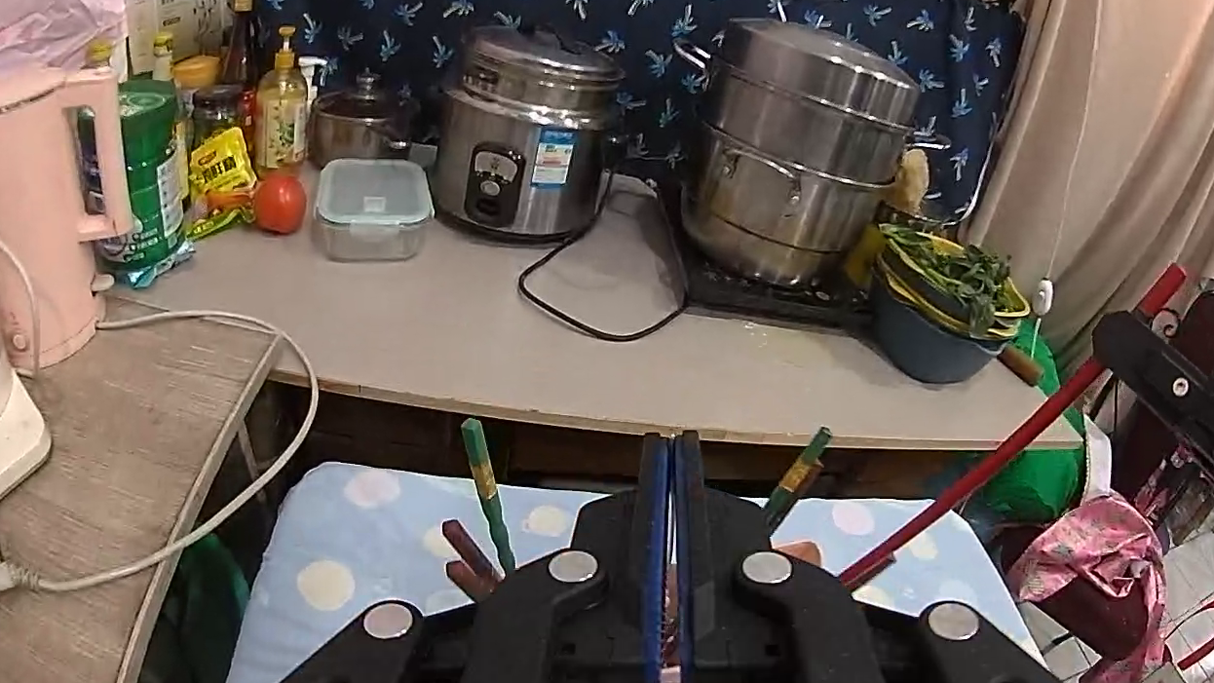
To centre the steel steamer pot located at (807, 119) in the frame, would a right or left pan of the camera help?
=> right
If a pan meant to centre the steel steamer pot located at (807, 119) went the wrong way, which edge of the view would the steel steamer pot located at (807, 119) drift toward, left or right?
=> right
